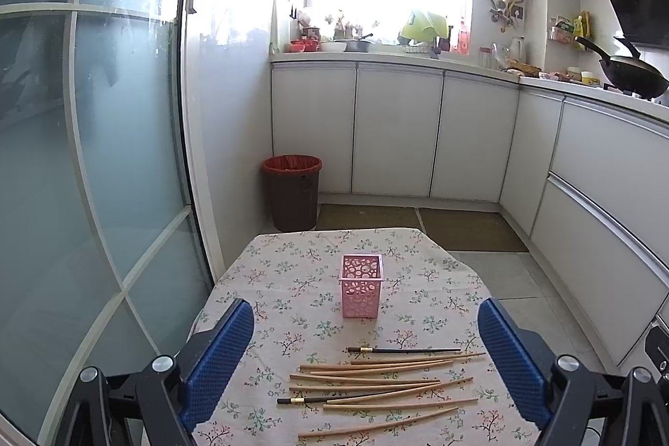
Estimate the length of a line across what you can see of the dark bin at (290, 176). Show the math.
Physical size ≈ 22.3 cm
Edge pixels: (266, 193), (317, 193)
Apparent size = 317 − 266 = 51 px
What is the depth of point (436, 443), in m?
0.327
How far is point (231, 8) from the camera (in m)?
0.705
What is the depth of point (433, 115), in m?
1.325
